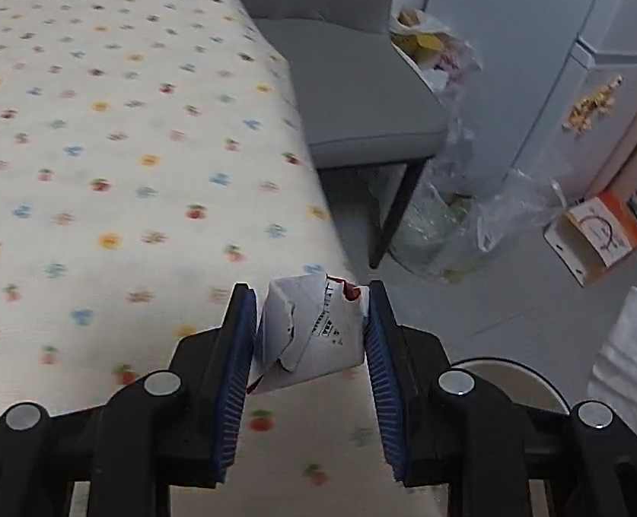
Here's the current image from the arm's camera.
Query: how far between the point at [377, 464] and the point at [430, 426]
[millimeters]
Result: About 80 millimeters.
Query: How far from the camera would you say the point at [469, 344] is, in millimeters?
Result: About 1032 millimeters.
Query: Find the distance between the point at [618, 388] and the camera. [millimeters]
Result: About 289 millimeters.
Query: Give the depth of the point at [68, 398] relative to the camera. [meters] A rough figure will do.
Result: About 0.14 meters.
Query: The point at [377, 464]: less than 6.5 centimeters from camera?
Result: No.
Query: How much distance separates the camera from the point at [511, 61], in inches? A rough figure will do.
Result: About 38 inches.
